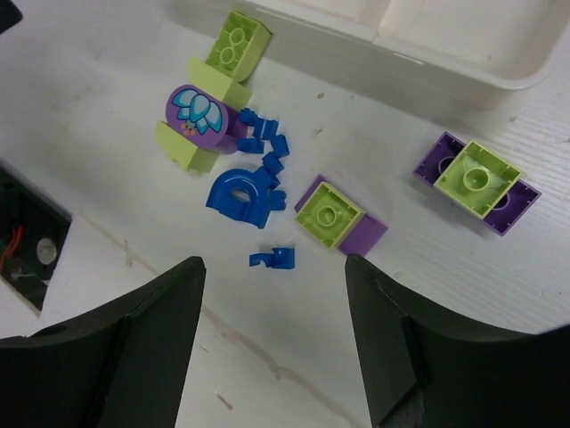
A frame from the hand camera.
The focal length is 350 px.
From the camera's view, to sweep the lime studded brick at x=477, y=178 away from the gripper, do you sweep to the left? No
Gust hitting the lime studded brick at x=477, y=178 on its centre-facing side: would it move right or left in the photo? Right
